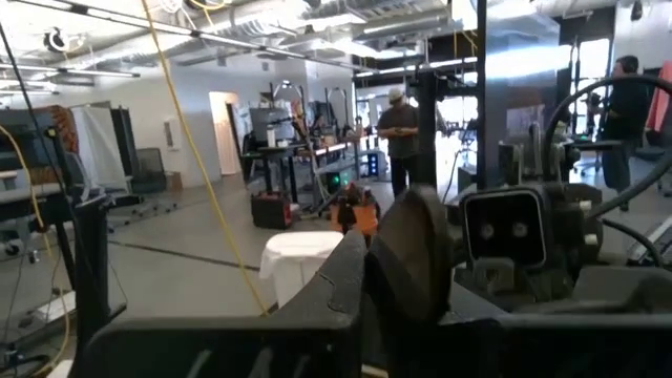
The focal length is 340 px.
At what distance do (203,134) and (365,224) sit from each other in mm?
3377

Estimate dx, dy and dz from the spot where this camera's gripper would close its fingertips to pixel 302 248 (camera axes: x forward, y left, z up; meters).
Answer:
(1.775, 0.209, -0.289)

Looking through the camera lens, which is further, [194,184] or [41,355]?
[194,184]

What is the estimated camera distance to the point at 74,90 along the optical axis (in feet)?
17.34

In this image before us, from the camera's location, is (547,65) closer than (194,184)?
Yes

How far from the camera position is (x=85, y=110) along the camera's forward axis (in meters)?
5.11

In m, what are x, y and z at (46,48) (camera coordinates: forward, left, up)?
(4.846, 4.205, 2.071)

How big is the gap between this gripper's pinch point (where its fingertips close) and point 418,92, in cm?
81.4

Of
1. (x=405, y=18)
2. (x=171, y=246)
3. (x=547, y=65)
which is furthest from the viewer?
(x=405, y=18)

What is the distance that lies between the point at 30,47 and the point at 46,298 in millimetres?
4208

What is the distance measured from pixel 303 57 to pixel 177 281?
3.77 metres

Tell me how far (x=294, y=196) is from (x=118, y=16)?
8.815 ft

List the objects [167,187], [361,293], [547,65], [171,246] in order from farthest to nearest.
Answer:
[167,187]
[171,246]
[547,65]
[361,293]

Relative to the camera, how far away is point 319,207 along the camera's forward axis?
13.897ft

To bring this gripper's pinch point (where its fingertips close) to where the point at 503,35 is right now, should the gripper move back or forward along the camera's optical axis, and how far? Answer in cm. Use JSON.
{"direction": "forward", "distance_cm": 59.5}

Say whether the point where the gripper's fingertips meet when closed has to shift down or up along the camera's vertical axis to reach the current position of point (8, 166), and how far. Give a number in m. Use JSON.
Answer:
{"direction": "up", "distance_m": 0.173}

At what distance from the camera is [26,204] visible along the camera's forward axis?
2.06m

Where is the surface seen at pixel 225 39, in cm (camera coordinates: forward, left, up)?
(469.7, 157.8, 212.9)

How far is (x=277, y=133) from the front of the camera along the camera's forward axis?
432.3cm

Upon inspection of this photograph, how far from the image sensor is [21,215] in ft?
6.78

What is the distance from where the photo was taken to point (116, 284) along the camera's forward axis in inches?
117.40

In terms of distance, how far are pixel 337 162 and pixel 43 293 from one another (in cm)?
342.8

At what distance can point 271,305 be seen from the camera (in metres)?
2.45

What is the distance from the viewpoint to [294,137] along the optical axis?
4.50 m

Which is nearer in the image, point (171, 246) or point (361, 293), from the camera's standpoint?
point (361, 293)

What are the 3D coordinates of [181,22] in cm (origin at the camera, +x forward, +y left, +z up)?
(440.9, 206.3, 222.5)

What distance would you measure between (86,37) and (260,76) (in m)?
2.52
